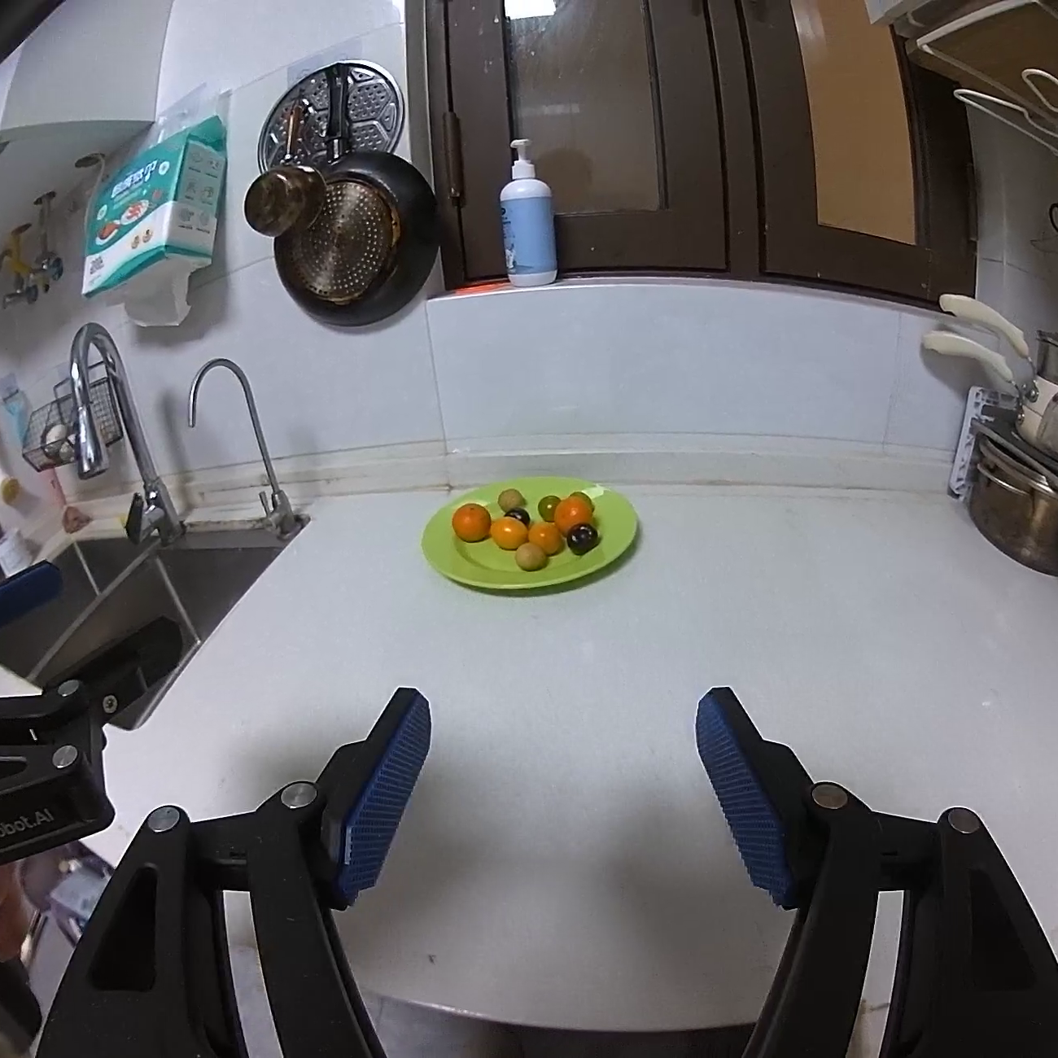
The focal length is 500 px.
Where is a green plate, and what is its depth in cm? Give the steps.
Position in the image: (481, 563)
Edges: (423, 533), (635, 533)
Apparent size = 635 − 423 = 212 px
Physical size ≈ 21.5 cm
Distance = focal length × physical size ÷ apparent size = 500 × 21.5 ÷ 212 = 50.7 cm
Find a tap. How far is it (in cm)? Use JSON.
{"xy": [150, 504], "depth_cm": 58.0}
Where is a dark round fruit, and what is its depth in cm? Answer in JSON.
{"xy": [580, 538], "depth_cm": 46.5}
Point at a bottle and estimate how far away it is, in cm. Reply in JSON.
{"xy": [526, 200], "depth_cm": 44.9}
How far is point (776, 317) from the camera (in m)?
0.493
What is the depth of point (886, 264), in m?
0.476
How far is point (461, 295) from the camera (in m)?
0.518
